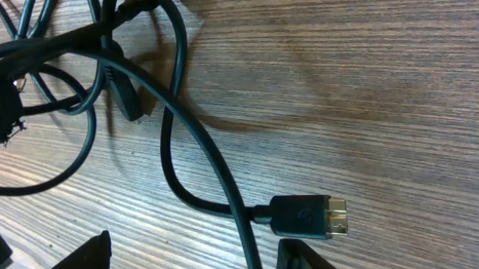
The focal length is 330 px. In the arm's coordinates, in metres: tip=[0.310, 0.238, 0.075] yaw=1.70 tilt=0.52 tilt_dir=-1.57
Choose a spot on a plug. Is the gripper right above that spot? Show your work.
Plug: pixel (303, 216)
Going straight down, the gripper lands at: (286, 150)
Gap right in the picture ≈ 0.021 m
Gap up in the picture ≈ -0.004 m
Picture right, in the arm's axes = (cos(yaw), sin(yaw)) = (cos(1.70), sin(1.70)) = (-0.129, 0.992)
Picture up, in the arm's axes = (-sin(yaw), cos(yaw)) = (-0.992, -0.129)
Move = gap right × picture right + gap up × picture up = 0.021 × (-0.129, 0.992) + (-0.004) × (-0.992, -0.129) = (0.001, 0.021) m
Target = tip + move = (0.310, 0.238) + (0.001, 0.021) = (0.311, 0.259) m
Length of the move = √(0.001² + 0.021²) = 0.021 m
Lined up (within 0.02 m)? 0.021 ≥ 0.02, so no
